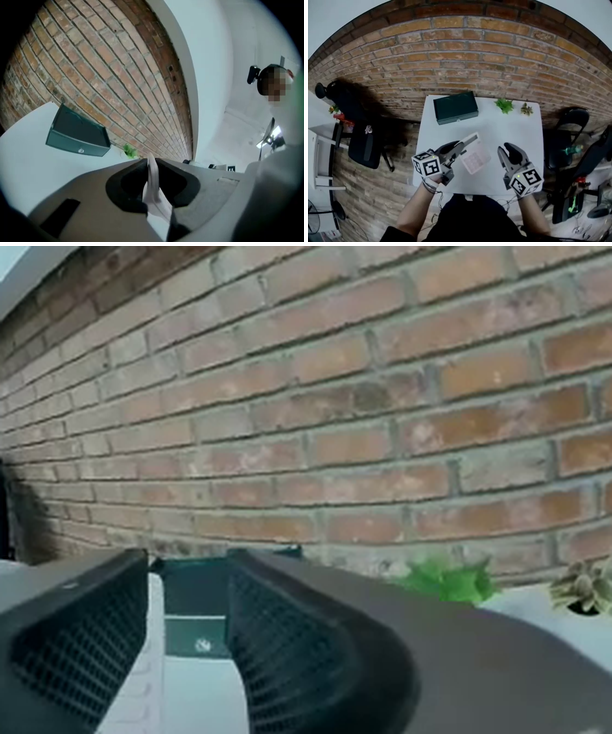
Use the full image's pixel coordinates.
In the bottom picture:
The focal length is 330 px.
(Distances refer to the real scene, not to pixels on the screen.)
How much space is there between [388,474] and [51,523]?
0.98 metres

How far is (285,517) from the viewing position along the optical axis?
0.54 meters

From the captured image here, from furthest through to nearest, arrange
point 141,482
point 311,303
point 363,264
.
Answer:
point 141,482 → point 311,303 → point 363,264

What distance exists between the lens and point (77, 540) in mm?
821

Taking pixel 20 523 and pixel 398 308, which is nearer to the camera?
pixel 398 308

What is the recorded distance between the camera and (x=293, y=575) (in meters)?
0.10

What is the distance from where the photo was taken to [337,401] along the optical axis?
17.48 inches

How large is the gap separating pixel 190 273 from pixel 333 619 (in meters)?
0.53

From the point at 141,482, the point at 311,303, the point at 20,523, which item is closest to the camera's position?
the point at 311,303

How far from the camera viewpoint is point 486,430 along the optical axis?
0.40m

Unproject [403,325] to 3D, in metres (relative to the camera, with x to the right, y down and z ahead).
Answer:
(0.128, -0.190, 0.380)

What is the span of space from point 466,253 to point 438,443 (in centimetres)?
22.8

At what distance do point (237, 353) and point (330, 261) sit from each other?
0.19 metres

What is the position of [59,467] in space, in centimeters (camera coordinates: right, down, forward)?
(-65.0, -2.6, 73.6)

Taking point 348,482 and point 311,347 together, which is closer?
point 311,347

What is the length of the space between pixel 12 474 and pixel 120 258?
92.9 cm

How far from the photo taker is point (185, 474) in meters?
0.58

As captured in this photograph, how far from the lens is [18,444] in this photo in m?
0.80

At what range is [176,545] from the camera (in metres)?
0.66

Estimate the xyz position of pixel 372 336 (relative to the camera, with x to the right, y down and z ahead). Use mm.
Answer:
(92, -185, 395)

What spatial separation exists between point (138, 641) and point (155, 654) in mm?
98

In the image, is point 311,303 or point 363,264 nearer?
point 363,264

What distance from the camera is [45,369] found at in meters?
0.62
